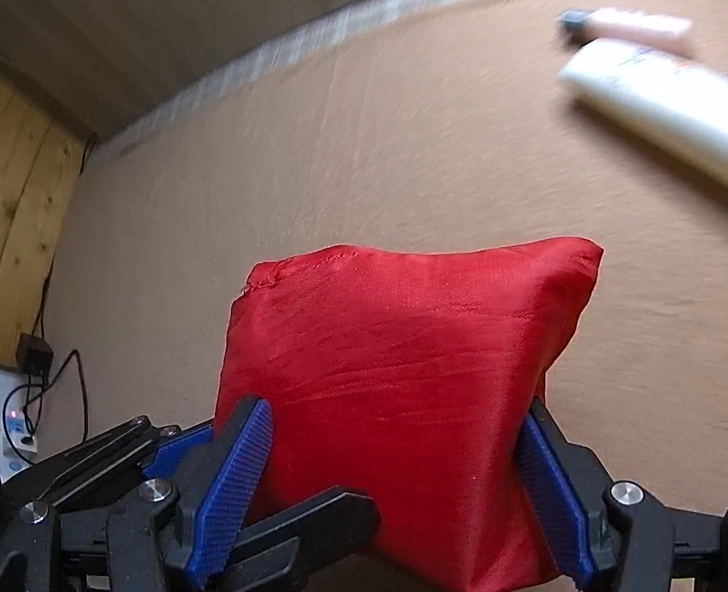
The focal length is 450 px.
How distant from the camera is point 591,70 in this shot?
0.166 m

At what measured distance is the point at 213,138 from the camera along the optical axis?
0.367 m

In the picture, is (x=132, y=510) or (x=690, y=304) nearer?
(x=132, y=510)

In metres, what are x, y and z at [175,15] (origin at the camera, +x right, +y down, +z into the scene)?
(-0.192, -0.276, 0.351)

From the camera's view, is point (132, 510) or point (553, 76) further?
point (553, 76)

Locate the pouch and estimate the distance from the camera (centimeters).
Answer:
(405, 379), 10.9 centimeters

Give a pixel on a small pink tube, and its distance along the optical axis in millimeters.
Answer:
[629,29], 163 millimeters

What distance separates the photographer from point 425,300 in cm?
11.1

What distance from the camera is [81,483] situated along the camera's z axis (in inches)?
4.72

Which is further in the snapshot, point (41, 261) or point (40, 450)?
point (41, 261)

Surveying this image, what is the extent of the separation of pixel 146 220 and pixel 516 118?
35.1cm

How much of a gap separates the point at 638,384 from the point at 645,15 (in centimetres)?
18.0

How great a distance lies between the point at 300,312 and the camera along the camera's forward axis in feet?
0.427

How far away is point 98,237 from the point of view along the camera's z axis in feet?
1.537

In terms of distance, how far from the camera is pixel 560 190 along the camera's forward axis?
0.183 metres

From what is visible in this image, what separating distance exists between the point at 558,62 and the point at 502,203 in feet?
0.298

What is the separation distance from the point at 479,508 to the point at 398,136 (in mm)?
206

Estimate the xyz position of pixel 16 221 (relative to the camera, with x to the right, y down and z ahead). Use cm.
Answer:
(-53.5, -11.0, 52.2)

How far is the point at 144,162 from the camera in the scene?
0.448 m
